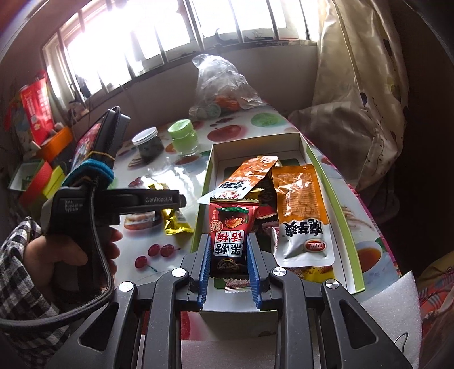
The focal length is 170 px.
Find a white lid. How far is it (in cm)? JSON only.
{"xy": [149, 133], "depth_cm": 37.0}
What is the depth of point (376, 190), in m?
0.44
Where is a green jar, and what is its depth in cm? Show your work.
Position in the image: (185, 140)
Endpoints: (172, 142), (196, 133)
Apparent span = √((196 - 172)² + (142 - 133)²) = 26 px
Physical span ≈ 5.3 cm
Depth = focal length · physical span / apparent span = 170 · 5.3 / 26 = 34.7 cm
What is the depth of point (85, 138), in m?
0.13
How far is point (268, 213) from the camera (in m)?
0.19
